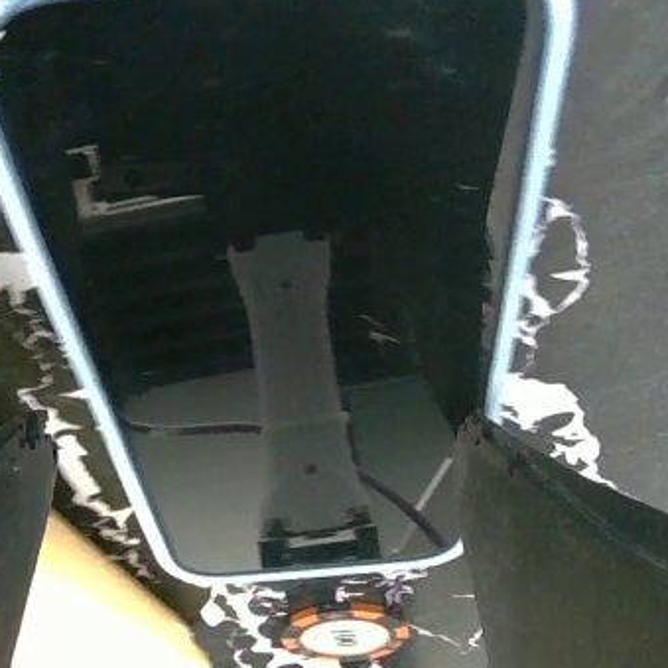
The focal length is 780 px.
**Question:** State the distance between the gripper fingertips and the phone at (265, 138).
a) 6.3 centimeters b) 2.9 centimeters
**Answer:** a) 6.3 centimeters

